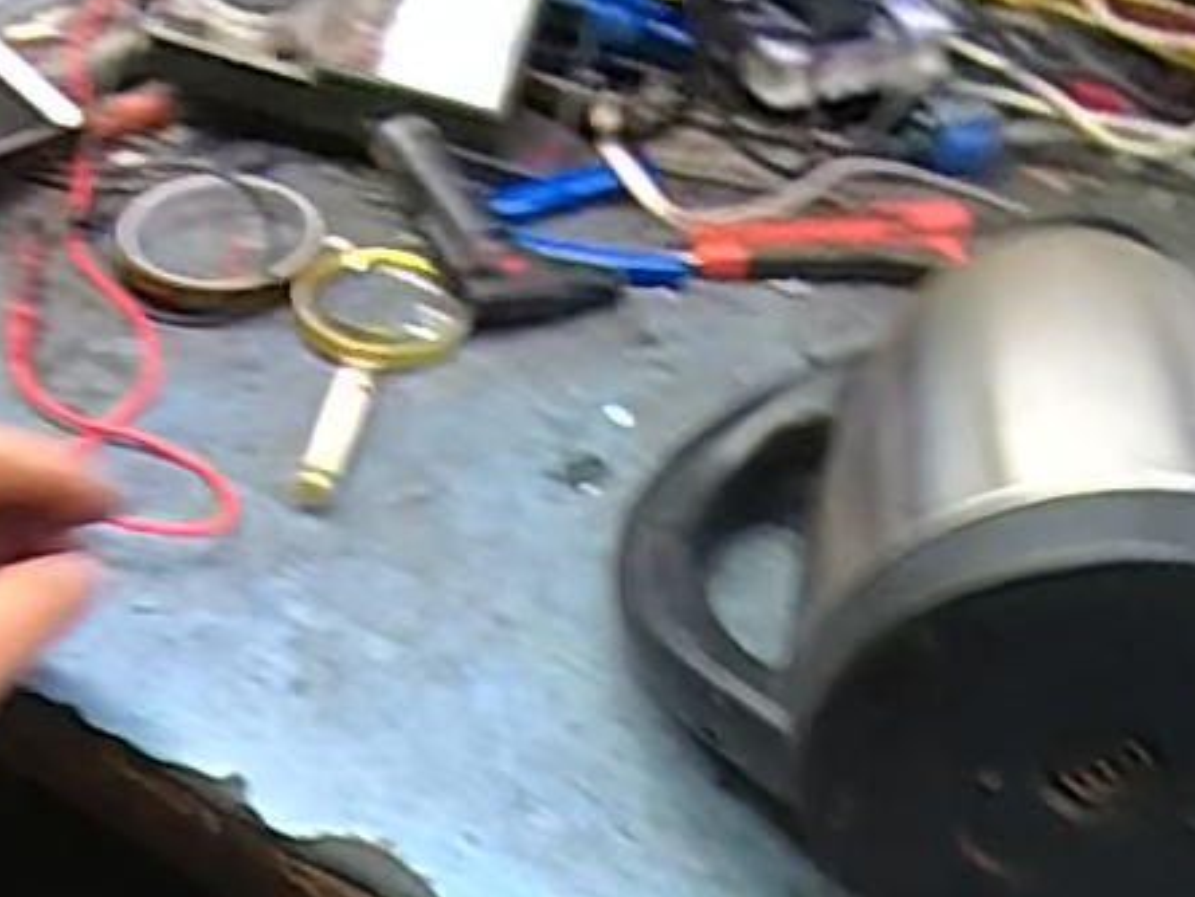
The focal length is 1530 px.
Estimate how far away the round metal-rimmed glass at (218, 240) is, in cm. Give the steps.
Opposite edges: (111, 238), (326, 238)
Real size: about 9.3 cm
Size in the image = 326 - 111 = 215 px
Depth = focal length * real size / size in the image = 1530 * 9.3 / 215 = 66.2 cm
